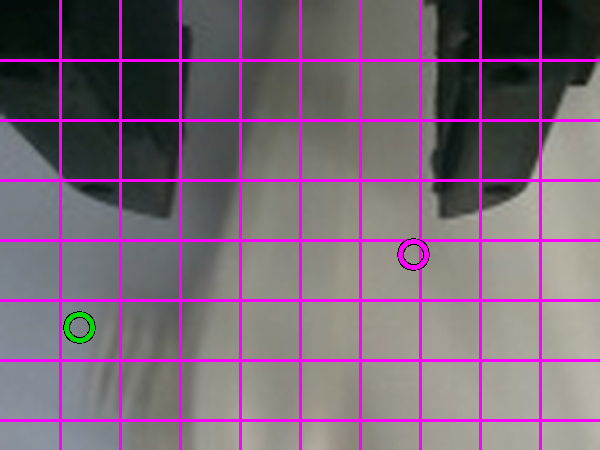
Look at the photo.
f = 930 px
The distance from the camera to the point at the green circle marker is 14.8 cm.
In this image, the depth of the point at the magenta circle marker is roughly 12.4 cm.
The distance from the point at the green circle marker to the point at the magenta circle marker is 5.6 cm.
